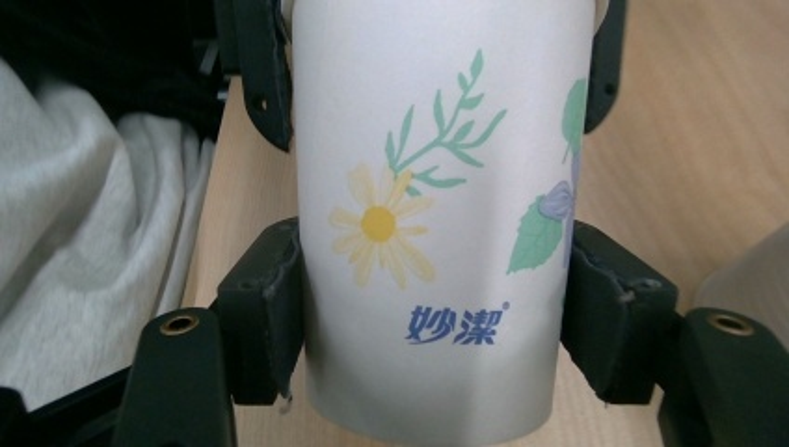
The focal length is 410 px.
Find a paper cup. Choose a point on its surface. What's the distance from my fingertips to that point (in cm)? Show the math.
Where the fingertips would meet: pixel (425, 246), depth ≈ 11.2 cm
Paper cup: pixel (440, 84), depth ≈ 6.0 cm
Ahead = object depth - fingertip depth = 6.0 - 11.2 = -5.2 cm
Right of the fingertips ≈ -0.2 cm
Down from the fingertips ≈ -2.7 cm
Distance = sqrt(ahead^2 + right^2 + down^2) = sqrt((-5.2)^2 + (-0.2)^2 + (-2.7)^2) = 5.9 cm
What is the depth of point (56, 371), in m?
0.17
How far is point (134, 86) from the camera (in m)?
0.26
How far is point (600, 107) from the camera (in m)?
0.11
